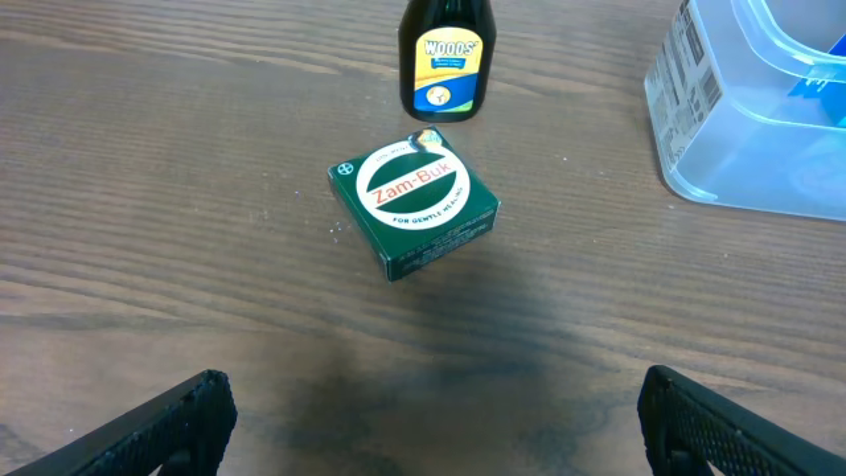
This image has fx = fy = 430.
Input: Needed: the hand-frame displacement taking the fingertips to the bottle near (x=447, y=28).
[1] 0 inches right; 3 inches up; 7 inches forward [2] 0 inches right; 3 inches down; 7 inches forward
Output: 1
Input: Along the direction of approach, how far does the green Zam-Buk box near (x=421, y=204) lie ahead of the tips?
[1] 3 inches [2] 5 inches
Output: 2
